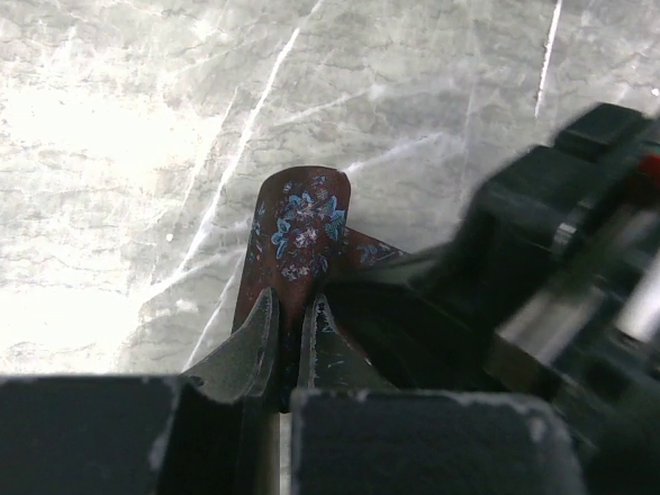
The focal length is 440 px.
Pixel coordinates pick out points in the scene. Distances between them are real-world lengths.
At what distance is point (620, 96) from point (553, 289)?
20.6 cm

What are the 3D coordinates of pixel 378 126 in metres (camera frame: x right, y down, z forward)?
(0.021, -0.053, 0.194)

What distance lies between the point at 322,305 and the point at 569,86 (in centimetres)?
17.8

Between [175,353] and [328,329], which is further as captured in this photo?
[175,353]

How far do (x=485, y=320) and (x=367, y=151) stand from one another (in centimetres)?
11.7

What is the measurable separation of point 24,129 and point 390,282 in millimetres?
144

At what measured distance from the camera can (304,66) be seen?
7.18 inches

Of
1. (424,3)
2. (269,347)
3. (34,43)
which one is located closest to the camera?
(269,347)

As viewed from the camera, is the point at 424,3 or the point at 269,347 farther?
the point at 424,3

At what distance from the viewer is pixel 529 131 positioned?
8.46 inches

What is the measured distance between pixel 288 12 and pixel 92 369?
16.5 cm

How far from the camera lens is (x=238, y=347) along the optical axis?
0.10m

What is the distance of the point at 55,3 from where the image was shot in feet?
0.51

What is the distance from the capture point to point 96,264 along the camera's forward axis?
0.17m

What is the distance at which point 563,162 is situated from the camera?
3.02 inches

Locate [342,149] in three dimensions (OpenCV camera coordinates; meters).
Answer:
(0.005, -0.042, 0.191)

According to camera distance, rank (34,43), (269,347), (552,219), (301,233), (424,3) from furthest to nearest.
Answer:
1. (424,3)
2. (34,43)
3. (301,233)
4. (269,347)
5. (552,219)

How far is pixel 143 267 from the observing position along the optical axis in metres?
0.17

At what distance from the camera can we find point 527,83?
0.21 meters

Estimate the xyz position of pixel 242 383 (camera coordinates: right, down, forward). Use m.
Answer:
(-0.015, 0.023, 0.075)

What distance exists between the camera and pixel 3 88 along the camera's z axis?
15.4cm

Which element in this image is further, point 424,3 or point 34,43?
point 424,3

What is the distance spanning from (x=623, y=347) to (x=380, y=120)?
14.7 cm
